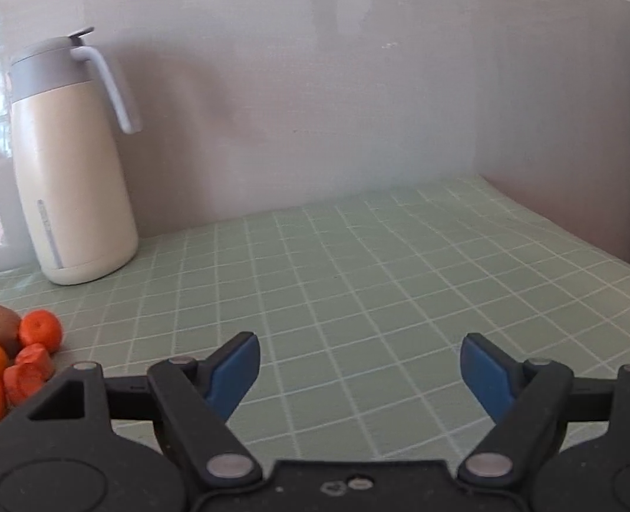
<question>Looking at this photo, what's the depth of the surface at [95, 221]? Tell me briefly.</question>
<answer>Approximately 42.4 cm.</answer>
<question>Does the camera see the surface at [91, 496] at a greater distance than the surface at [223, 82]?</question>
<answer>No</answer>
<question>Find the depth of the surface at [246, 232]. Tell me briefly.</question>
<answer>The surface at [246, 232] sits about 49.9 cm away.</answer>
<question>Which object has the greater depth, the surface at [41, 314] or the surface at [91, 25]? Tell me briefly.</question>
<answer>The surface at [91, 25] is further away.</answer>
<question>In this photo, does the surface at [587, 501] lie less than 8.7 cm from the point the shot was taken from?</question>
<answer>Yes</answer>
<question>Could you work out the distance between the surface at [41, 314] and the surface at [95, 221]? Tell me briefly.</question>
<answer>About 14.1 cm, straight-line.</answer>
